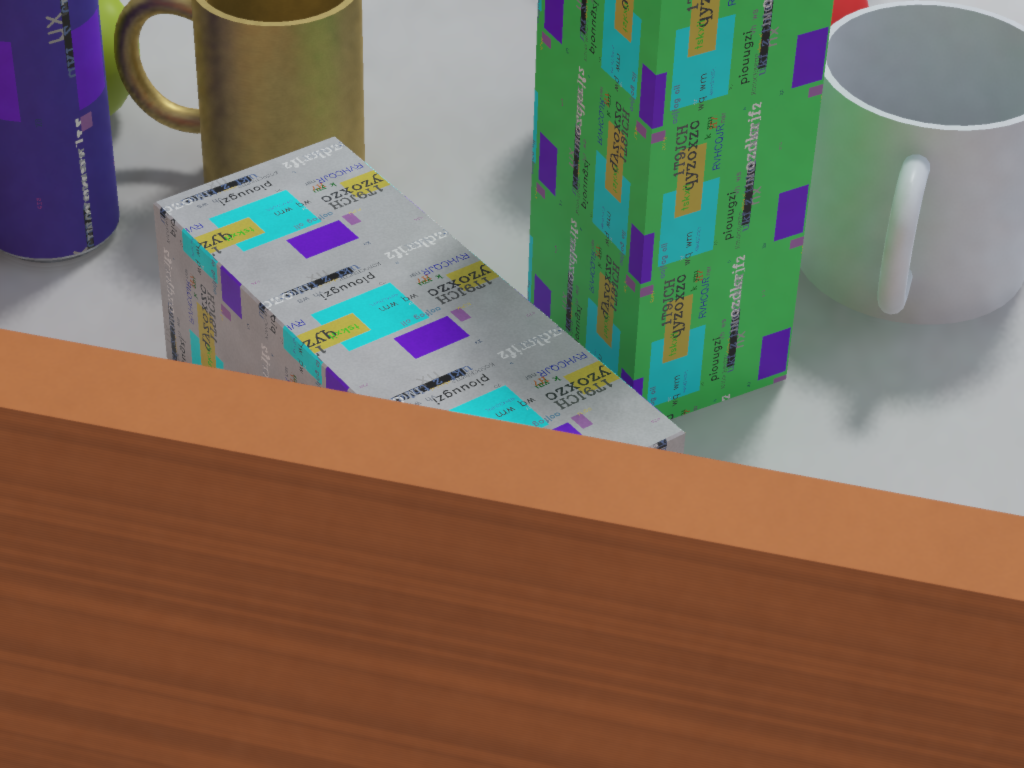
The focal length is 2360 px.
Operator: please estimate depth for the mug at (257,76)
Robot: 89.0 cm
Operator: Let me know the depth of the spot at (658,166).
Robot: 76.9 cm
Operator: which is nearer, the spot at (586,271) or the spot at (800,606)
Robot: The spot at (800,606)
